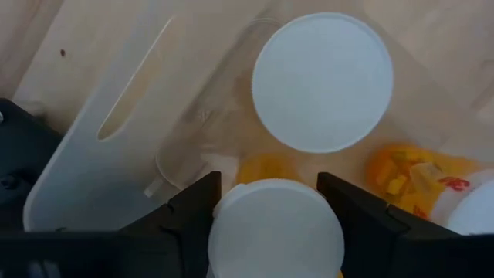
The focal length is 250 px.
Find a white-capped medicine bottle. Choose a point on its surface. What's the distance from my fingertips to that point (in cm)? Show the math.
Where the fingertips would meet: pixel (272, 185), depth ≈ 11.0 cm
White-capped medicine bottle: pixel (275, 230), depth ≈ 7.7 cm
Forward = object depth − fingertip depth = 7.7 − 11.0 = -3.3 cm
Right of the fingertips ≈ -0.2 cm
Down from the fingertips ≈ 0.9 cm
Total distance = √(forward² + right² + down²) = √((-3.3)² + (-0.2)² + 0.9²) = 3.4 cm
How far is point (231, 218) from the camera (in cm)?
7.7
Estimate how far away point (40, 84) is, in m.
0.152
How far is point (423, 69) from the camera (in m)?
0.144
